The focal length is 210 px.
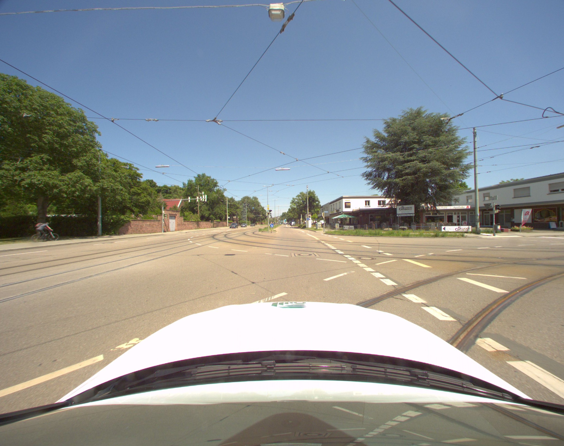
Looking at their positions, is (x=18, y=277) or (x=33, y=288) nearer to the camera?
(x=33, y=288)

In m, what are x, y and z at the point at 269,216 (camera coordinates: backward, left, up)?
(-34.76, 2.63, 0.91)

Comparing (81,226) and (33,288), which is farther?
(81,226)

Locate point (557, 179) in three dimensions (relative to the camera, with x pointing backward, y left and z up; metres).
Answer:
(-26.23, -33.76, 5.18)

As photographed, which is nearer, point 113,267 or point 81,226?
point 113,267

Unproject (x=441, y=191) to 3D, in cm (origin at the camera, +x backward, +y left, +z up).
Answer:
(-2849, -2098, 402)

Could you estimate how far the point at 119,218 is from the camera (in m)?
25.9

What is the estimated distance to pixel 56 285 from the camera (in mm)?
5100

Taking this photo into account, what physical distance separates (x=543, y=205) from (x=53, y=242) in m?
55.9

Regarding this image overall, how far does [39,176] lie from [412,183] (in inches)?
1662

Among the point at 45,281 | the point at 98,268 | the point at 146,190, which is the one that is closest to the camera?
the point at 45,281

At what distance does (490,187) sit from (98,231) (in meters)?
57.1

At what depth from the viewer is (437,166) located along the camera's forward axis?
1025 inches

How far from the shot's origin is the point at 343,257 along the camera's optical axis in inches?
344

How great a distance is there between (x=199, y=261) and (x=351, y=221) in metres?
43.1

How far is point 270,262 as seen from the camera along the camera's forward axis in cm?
773

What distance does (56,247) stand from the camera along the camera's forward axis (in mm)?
13563

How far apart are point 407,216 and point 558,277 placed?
3109 centimetres

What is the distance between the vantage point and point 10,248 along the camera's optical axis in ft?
44.6

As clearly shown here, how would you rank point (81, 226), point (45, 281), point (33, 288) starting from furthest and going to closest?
point (81, 226), point (45, 281), point (33, 288)

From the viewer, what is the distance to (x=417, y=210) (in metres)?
32.6

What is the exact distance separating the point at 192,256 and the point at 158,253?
2.71m

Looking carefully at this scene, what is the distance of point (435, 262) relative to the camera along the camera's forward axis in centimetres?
773
